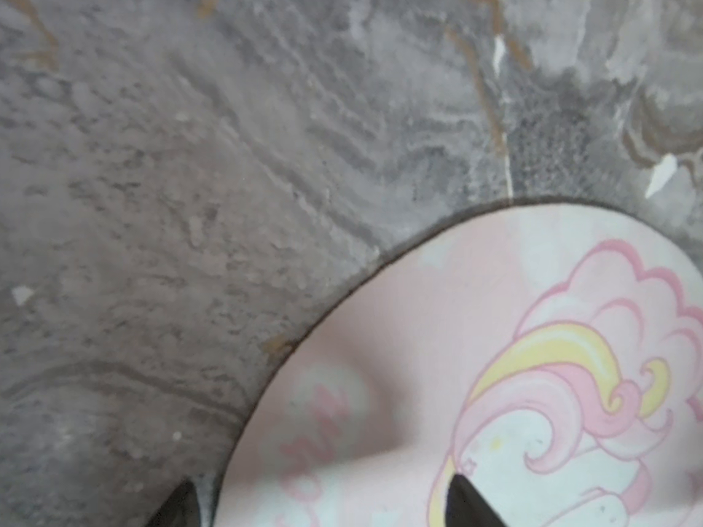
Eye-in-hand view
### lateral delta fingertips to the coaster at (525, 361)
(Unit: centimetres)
right: 5.5

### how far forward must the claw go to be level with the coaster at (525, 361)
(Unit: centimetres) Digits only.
2.7

